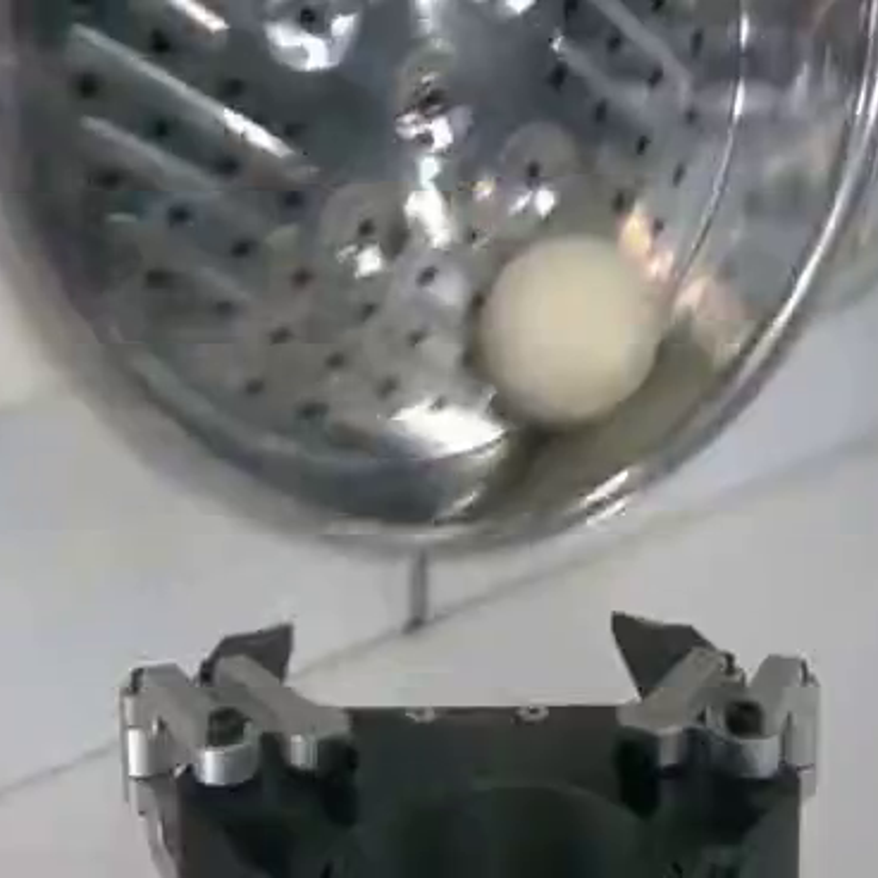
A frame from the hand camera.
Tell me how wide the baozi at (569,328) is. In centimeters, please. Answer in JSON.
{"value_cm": 7.0}
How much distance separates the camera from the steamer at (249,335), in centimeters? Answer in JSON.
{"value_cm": 29.1}
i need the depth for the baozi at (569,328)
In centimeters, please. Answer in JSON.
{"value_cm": 29.6}
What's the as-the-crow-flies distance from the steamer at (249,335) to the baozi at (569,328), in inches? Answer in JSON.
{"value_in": 4.7}
